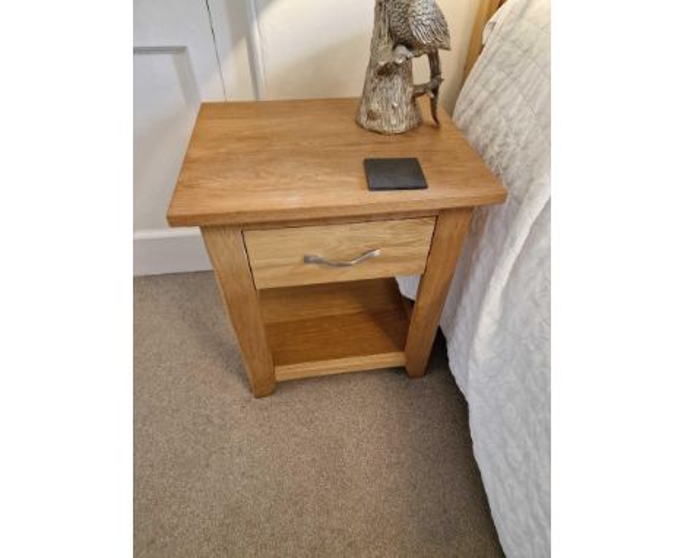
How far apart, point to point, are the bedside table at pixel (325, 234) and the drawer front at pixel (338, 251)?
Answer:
distance from the bedside table at pixel (325, 234) to the drawer front at pixel (338, 251) is roughly 0.045 m
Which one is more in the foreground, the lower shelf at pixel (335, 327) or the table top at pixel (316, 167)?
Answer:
Between the lower shelf at pixel (335, 327) and the table top at pixel (316, 167), the one that comes first in depth is the table top.
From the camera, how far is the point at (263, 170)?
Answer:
The range from the camera to the point at (263, 170) is 0.702 m.
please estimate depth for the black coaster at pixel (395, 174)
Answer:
In this image, the depth of the black coaster at pixel (395, 174) is roughly 0.688 m.
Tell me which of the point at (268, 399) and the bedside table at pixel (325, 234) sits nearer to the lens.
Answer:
Of the point at (268, 399) and the bedside table at pixel (325, 234), nearest the camera position is the bedside table at pixel (325, 234).
